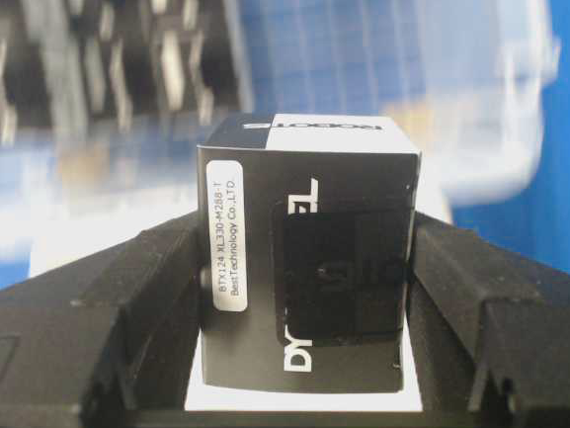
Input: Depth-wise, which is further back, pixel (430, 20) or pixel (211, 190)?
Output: pixel (430, 20)
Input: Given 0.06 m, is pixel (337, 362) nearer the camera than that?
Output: no
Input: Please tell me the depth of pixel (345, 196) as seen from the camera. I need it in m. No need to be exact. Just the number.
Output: 0.13
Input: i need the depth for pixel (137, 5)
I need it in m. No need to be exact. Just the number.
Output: 0.40
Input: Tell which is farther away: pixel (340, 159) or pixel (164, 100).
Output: pixel (164, 100)
